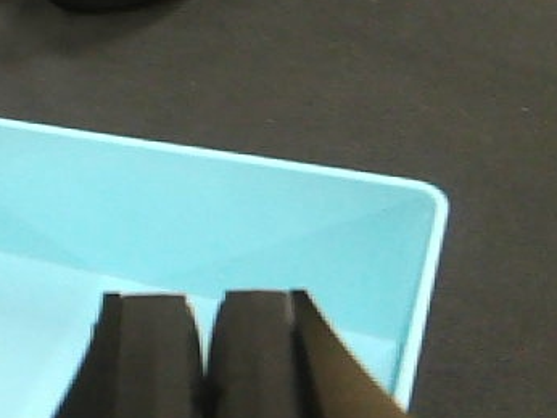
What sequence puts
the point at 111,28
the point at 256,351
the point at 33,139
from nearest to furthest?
the point at 256,351 → the point at 33,139 → the point at 111,28

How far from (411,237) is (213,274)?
11.4 centimetres

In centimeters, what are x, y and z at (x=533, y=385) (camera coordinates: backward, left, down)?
(-40.6, -12.0, 8.2)

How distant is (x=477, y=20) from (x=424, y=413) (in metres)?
0.350

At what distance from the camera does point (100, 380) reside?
0.091 m

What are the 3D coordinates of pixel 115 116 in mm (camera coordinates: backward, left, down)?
(-576, 119, -68)

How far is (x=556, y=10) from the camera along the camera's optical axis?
2.081 ft

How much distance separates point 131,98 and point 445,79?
0.230 metres

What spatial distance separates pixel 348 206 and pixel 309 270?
49mm

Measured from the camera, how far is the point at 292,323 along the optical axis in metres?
0.103

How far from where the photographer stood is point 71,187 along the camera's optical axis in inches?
16.45

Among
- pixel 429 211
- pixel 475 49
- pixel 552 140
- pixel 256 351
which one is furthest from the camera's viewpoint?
pixel 475 49

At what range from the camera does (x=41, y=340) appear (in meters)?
0.424

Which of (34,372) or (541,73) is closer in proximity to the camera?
(34,372)

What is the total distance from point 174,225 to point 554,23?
14.42 inches

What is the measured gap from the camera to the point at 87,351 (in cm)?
9.8

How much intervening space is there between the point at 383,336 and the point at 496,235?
0.106 meters

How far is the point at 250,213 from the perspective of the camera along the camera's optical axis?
395 millimetres

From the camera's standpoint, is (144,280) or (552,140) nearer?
(144,280)

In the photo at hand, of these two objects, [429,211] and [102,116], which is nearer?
[429,211]

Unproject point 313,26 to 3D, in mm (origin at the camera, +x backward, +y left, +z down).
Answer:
(-643, -29, -148)

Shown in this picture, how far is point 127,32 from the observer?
0.659 meters

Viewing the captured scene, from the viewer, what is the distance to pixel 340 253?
1.289ft
